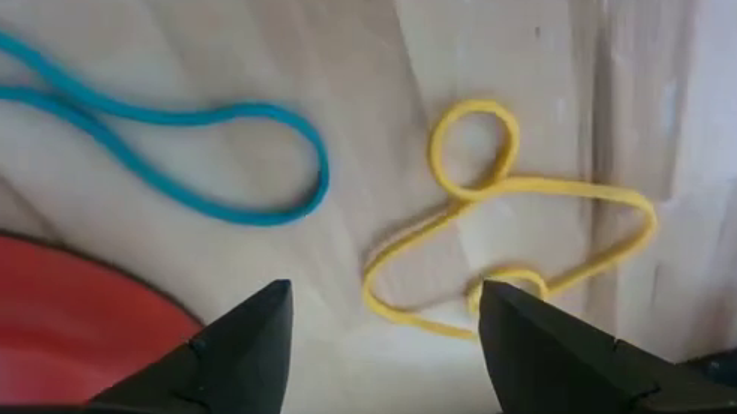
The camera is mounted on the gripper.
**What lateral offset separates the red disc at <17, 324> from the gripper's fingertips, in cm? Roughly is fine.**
It comes to 9 cm to the left.

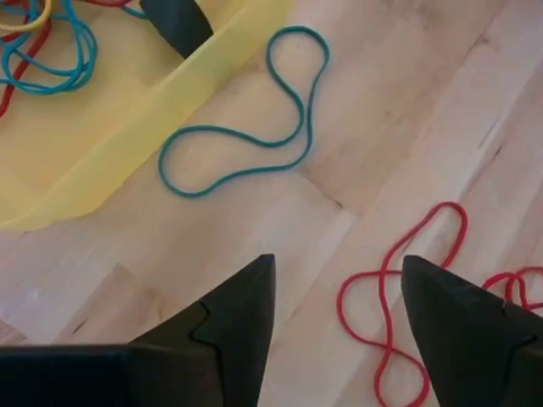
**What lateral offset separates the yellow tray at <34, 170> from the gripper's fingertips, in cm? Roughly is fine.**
It comes to 14 cm to the left.

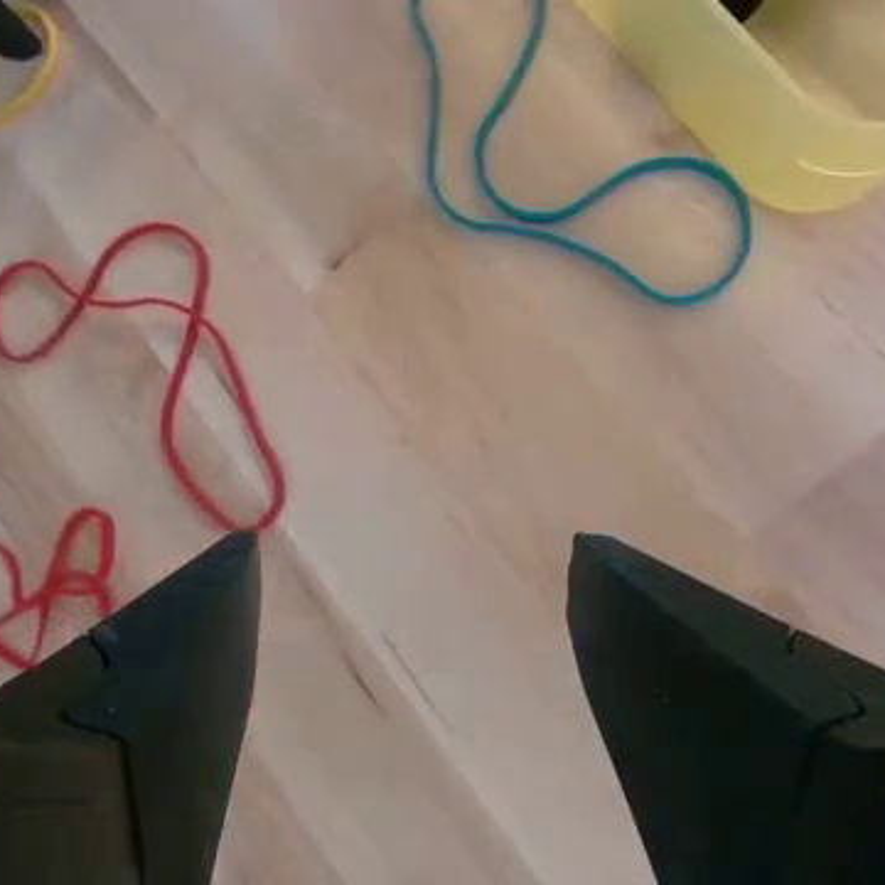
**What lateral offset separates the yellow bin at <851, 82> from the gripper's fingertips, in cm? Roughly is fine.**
It comes to 11 cm to the right.

